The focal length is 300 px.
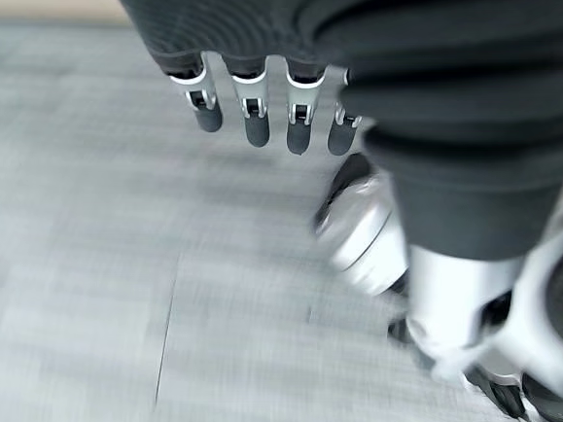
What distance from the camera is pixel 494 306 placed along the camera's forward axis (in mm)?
90

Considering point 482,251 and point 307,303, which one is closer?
point 482,251

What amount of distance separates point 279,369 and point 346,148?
414 millimetres

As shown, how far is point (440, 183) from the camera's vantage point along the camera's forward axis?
6.0cm

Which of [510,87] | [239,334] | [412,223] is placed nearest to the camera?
[510,87]

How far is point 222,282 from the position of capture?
0.54 meters

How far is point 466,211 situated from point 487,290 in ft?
0.09

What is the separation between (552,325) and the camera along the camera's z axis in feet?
0.40

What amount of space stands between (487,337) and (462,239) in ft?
0.17

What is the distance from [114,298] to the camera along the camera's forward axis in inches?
21.36

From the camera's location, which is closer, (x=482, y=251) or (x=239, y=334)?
(x=482, y=251)

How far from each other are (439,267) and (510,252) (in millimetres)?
15

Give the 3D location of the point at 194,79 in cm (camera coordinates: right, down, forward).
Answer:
(-4.4, -6.7, 15.7)

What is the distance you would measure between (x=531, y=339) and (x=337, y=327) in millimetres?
410

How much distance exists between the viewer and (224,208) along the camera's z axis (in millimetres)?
577

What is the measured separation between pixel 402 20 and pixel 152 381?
23.85 inches

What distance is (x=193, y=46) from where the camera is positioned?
0.08 meters

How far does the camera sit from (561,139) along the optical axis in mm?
49

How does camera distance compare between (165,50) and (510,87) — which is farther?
(165,50)

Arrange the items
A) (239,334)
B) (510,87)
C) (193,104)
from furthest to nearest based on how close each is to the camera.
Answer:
(239,334), (193,104), (510,87)

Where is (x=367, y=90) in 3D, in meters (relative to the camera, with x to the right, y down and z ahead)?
(0.017, -0.024, 0.062)

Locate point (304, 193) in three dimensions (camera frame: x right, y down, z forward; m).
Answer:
(0.044, -0.035, 0.577)

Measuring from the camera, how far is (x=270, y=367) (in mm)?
501
